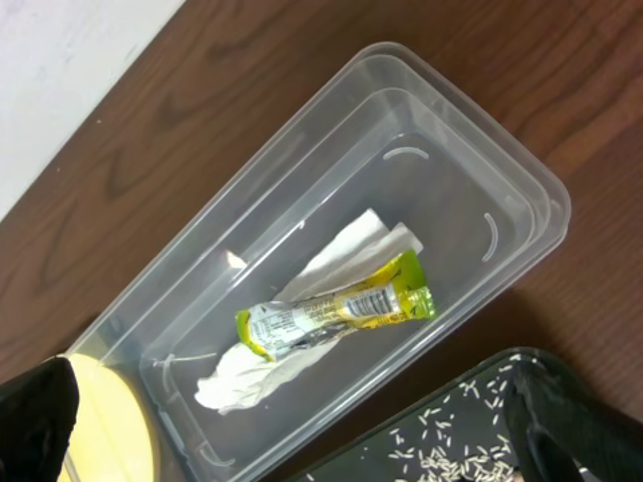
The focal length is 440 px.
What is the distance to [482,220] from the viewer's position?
0.962 feet

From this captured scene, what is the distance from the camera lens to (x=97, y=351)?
13.50 inches

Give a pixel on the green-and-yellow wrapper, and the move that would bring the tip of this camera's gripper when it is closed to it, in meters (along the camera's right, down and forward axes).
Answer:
(336, 311), offset (0.017, 0.008, 0.172)

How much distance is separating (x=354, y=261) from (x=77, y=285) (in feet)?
0.965

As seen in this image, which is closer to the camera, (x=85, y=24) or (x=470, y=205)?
(x=470, y=205)

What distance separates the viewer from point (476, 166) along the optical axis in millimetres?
298

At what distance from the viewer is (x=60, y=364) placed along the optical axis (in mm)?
86

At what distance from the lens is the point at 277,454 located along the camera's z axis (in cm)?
32.4

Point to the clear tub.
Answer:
[490, 173]

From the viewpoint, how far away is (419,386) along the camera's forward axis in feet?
0.975

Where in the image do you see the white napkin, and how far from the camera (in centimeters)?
[263, 367], 31.1 centimeters

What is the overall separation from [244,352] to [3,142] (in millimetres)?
318

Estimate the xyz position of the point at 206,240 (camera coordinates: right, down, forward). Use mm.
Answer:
(-86, -1, 319)

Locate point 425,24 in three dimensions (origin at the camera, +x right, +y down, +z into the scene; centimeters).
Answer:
(7.4, -15.7, 31.9)

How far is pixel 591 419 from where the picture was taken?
73 mm

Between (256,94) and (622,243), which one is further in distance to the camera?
(256,94)

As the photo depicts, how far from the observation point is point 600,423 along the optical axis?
7.1cm

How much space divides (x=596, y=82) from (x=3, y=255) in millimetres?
566

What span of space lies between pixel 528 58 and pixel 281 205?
7.67 inches

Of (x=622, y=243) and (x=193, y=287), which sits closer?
(x=622, y=243)
